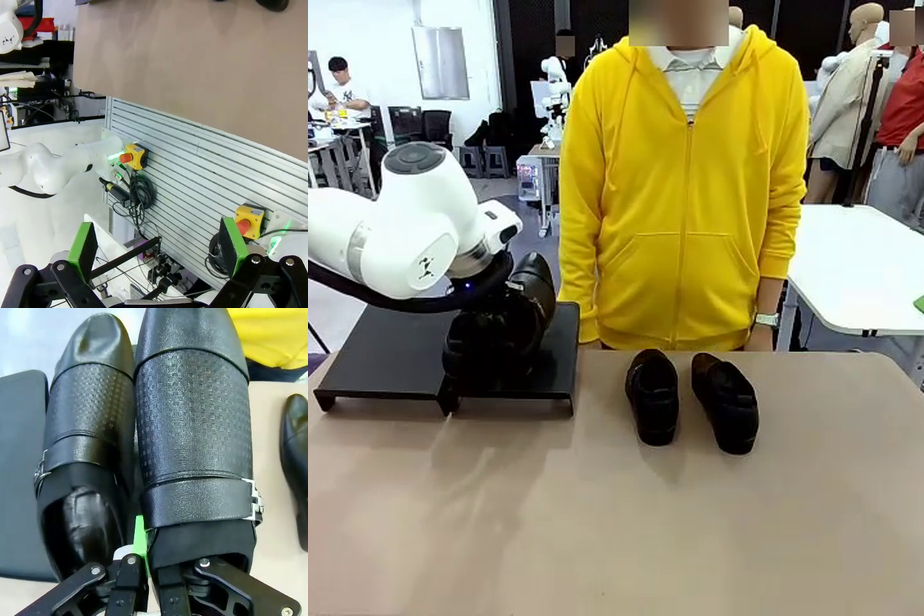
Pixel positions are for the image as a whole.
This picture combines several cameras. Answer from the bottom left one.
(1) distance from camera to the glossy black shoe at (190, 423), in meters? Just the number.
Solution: 0.107
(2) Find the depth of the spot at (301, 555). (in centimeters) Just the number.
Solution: 31.9
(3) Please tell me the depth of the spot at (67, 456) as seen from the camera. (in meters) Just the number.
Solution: 0.152
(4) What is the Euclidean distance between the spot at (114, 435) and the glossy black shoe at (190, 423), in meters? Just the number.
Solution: 0.081
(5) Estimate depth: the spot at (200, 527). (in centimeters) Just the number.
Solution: 9.8
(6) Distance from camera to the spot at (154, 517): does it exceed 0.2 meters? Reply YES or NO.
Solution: NO
